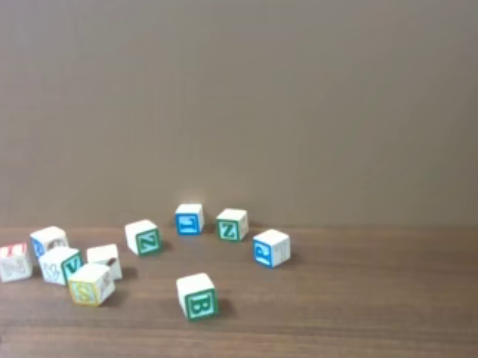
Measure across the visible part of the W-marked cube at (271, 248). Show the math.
Actual span ≈ 4.1 cm
Opposite edges: (271, 230), (271, 267)
Span in pixels = 267 − 230 = 37 px
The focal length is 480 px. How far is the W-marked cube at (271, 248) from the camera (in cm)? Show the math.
Distance = focal length × actual span / span in pixels = 480 × 4.1 / 37 = 53.2 cm
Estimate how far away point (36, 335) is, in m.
0.43
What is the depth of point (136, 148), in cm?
60.8
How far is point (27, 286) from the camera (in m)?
0.51
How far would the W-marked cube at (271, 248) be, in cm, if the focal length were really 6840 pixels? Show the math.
Distance = focal length × actual span / span in pixels = 6840 × 4.1 / 37 = 757.9 cm
